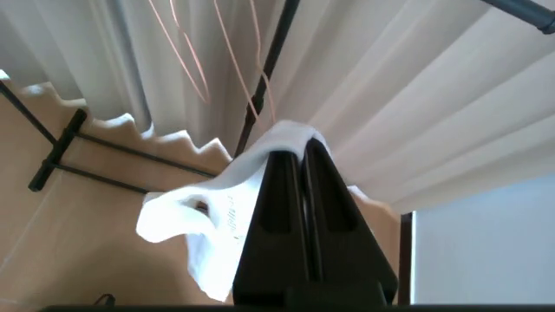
more distant of the spot at pixel (x=419, y=49) / the spot at pixel (x=101, y=270) ... The spot at pixel (x=101, y=270).
the spot at pixel (x=14, y=22) vs the spot at pixel (x=150, y=133) nearer ... The spot at pixel (x=14, y=22).
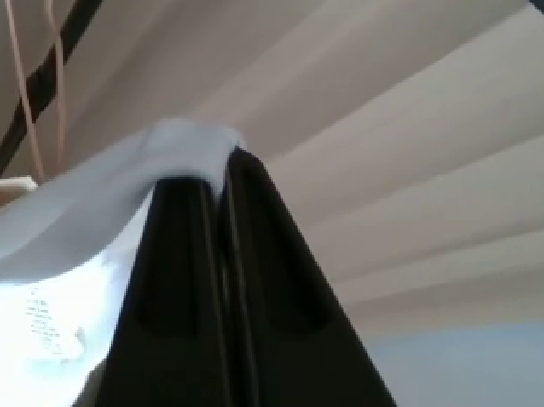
more distant of the spot at pixel (x=493, y=361) / the spot at pixel (x=237, y=40) ... The spot at pixel (x=493, y=361).
the spot at pixel (x=353, y=174) vs the spot at pixel (x=437, y=118) nearer ... The spot at pixel (x=437, y=118).
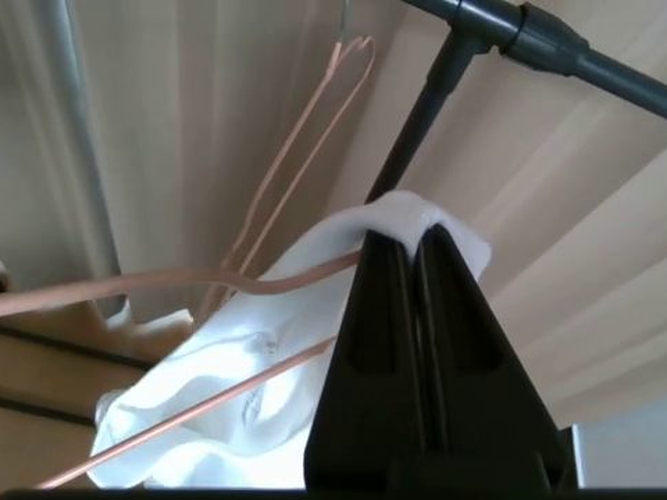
more distant of the spot at pixel (x=79, y=321) / the spot at pixel (x=235, y=235) ... The spot at pixel (x=79, y=321).
the spot at pixel (x=584, y=321) vs the spot at pixel (x=77, y=402) nearer ... The spot at pixel (x=584, y=321).
